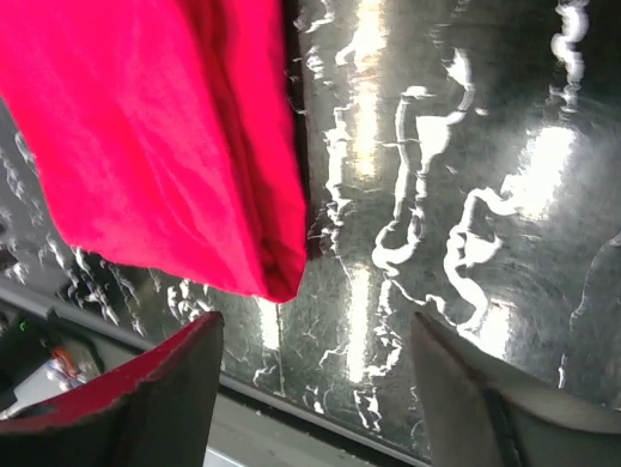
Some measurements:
From the viewpoint of this photo, the surface at (x=263, y=249) is 27.5cm away.
From the viewpoint of this photo, the surface at (x=553, y=308) is 22.5cm away.
From the viewpoint of this photo, the surface at (x=105, y=297) is 44.6cm away.
From the viewpoint of this photo, the surface at (x=389, y=171) is 22.8cm away.
From the viewpoint of this photo, the surface at (x=492, y=413) is 7.8cm away.
From the viewpoint of this photo, the surface at (x=2, y=286) is 55.9cm away.
The surface at (x=492, y=413) and the surface at (x=2, y=286) sit about 62.6cm from each other.
Seen from the camera, the surface at (x=394, y=24) lies at a depth of 19.2cm.
